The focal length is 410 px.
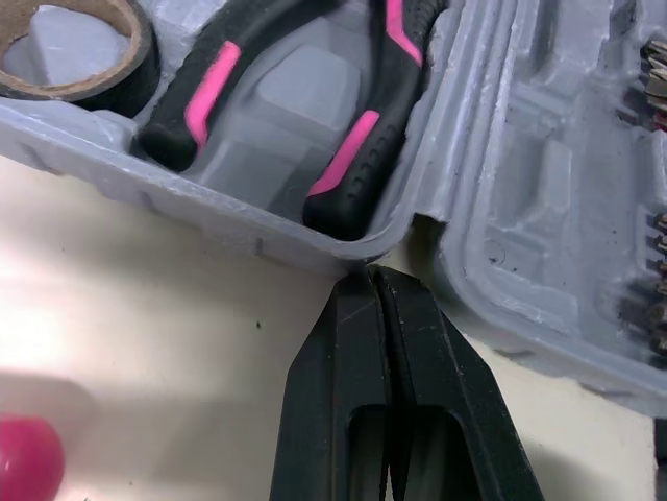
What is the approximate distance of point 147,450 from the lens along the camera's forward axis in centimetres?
8.3

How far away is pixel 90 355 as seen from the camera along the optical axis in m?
0.088

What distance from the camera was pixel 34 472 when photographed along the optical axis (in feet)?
0.217

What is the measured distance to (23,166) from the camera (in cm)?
9.8

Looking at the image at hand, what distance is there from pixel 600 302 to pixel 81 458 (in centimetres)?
12.9

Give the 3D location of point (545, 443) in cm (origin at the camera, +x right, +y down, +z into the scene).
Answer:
(5.2, 4.8, 10.0)

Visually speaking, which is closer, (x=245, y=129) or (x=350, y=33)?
(x=245, y=129)

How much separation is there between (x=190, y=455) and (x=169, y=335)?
26mm

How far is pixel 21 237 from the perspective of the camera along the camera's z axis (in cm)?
9.3

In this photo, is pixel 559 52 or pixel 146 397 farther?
pixel 559 52

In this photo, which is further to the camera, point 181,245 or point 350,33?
point 350,33

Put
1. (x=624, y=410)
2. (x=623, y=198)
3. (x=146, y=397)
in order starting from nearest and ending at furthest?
(x=146, y=397), (x=624, y=410), (x=623, y=198)

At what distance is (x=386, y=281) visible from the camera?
0.084m

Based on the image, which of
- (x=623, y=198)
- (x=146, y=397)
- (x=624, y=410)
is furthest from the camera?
(x=623, y=198)

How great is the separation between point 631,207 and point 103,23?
0.161m

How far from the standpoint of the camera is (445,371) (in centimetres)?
6.1

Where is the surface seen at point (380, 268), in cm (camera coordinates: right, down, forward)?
(1.0, 0.4, 8.9)

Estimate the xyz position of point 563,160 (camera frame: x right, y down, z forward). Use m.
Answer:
(0.071, -0.027, 0.127)

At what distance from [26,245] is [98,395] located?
38 millimetres

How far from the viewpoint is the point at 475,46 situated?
0.119 meters

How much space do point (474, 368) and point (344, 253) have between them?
3.2cm

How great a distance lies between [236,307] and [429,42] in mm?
90

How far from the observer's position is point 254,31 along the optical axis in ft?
0.356
